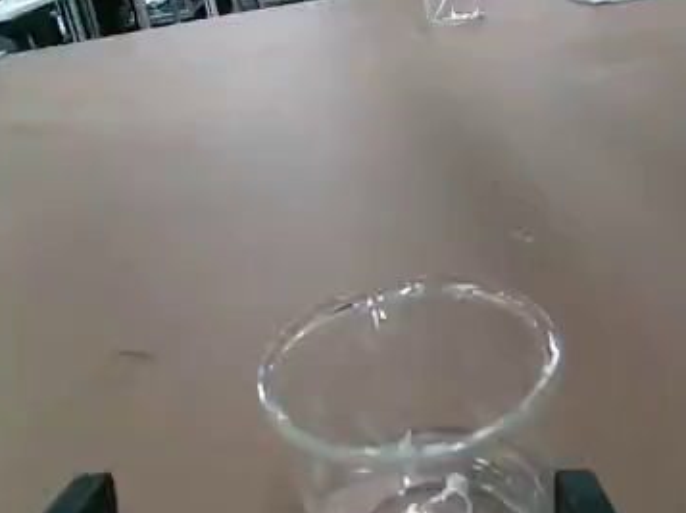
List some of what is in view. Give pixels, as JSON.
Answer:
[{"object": "small beaker", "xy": [412, 471]}]

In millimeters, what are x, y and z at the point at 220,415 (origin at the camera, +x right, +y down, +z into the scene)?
(-42, 54, 261)

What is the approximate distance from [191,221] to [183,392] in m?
0.167

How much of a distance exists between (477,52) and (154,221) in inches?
15.30

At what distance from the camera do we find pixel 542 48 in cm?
66.3

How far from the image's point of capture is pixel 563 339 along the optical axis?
0.263 m

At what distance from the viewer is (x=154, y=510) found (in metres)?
0.226

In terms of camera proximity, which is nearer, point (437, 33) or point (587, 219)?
point (587, 219)

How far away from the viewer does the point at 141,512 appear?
226 mm

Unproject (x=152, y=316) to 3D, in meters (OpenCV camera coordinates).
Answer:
(-0.083, 0.026, 0.334)

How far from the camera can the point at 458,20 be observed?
85.2 centimetres

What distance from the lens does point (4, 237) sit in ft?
1.498

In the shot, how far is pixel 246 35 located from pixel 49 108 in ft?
1.056

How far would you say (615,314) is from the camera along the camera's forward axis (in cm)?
27.1

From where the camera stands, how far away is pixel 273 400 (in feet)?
0.835

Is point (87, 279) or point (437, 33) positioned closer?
point (87, 279)

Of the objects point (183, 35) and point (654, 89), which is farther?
point (183, 35)

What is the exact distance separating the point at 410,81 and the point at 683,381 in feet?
1.473
